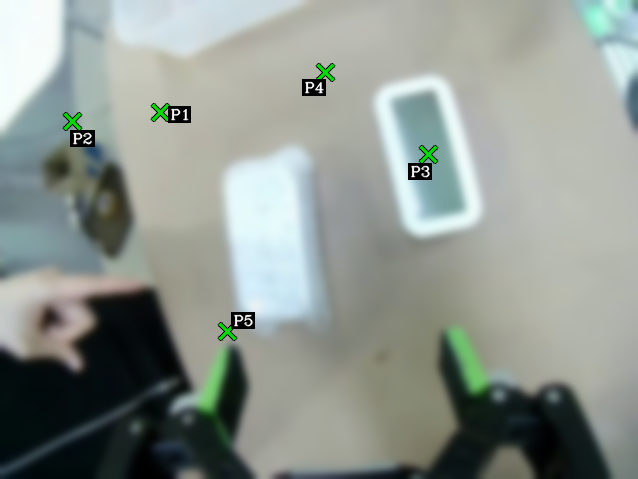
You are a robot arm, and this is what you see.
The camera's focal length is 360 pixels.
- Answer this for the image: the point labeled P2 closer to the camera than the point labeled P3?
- No.
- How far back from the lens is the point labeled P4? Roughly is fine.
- 351 mm.
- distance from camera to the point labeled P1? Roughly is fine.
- 403 mm.
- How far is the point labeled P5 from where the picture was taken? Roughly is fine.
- 398 mm.
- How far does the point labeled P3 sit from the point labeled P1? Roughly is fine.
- 323 mm.
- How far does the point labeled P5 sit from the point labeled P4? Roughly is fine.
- 306 mm.
